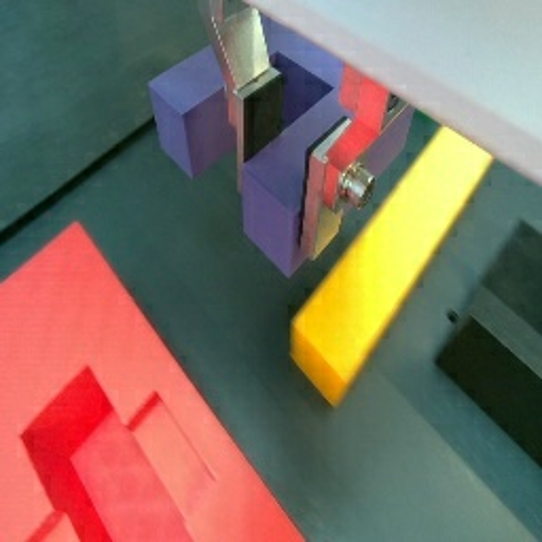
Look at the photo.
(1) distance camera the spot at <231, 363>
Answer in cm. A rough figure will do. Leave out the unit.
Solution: 21
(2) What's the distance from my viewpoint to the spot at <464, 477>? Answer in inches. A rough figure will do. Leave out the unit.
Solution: 7
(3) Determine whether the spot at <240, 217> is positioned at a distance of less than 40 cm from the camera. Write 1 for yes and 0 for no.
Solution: 1
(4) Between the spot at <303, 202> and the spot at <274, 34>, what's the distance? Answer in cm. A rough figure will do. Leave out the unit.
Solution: 11
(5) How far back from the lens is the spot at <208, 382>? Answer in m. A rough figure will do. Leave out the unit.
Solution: 0.21
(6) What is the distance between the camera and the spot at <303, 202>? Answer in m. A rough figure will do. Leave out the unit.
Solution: 0.14
